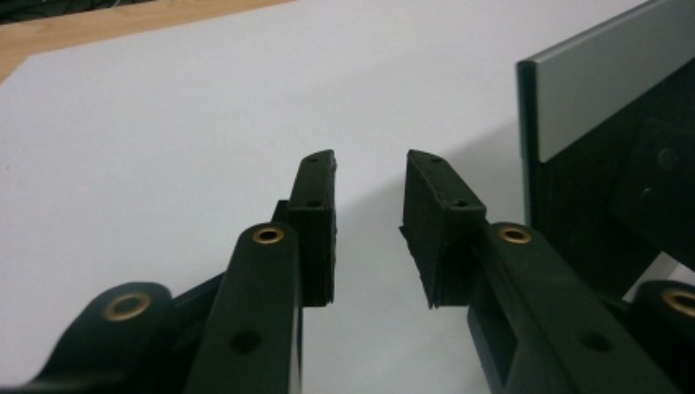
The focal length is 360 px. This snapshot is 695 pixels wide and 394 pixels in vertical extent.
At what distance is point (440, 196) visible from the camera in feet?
0.28

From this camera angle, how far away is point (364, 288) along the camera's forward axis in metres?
0.19

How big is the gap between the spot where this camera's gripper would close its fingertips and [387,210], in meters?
0.12

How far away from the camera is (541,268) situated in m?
0.07

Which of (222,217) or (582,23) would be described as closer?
(222,217)

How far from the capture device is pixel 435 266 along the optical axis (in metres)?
0.09

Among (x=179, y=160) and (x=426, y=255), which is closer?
(x=426, y=255)

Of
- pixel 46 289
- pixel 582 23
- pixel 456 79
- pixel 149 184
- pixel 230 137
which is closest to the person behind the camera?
pixel 46 289

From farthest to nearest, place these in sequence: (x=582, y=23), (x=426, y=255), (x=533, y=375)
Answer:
(x=582, y=23) → (x=426, y=255) → (x=533, y=375)

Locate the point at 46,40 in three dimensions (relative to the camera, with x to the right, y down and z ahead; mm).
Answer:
(-252, -131, 295)

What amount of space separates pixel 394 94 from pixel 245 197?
0.15 metres

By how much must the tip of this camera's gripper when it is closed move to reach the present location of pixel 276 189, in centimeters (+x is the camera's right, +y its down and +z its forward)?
(-5.0, 0.0, 11.7)

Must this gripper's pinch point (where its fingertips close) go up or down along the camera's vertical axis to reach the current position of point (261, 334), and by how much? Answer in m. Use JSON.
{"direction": "down", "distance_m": 0.025}

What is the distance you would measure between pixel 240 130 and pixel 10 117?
15.3cm

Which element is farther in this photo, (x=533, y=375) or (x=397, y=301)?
(x=397, y=301)

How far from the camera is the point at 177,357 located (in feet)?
0.20

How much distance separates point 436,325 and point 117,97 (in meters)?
0.27

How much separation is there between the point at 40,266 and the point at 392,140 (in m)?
0.22

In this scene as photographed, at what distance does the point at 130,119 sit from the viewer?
0.25m

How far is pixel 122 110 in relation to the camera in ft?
0.83

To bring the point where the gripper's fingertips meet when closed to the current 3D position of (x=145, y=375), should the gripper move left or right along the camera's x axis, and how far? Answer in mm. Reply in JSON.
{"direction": "left", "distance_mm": 34}

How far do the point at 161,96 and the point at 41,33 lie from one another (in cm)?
13.9

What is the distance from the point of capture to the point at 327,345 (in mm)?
170

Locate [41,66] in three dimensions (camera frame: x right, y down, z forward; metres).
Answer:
(-0.238, -0.102, 0.274)

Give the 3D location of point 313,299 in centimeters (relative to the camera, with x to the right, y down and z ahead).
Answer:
(-0.9, 2.6, 8.9)

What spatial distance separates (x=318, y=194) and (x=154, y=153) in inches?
7.44

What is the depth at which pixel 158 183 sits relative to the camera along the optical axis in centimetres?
21.8
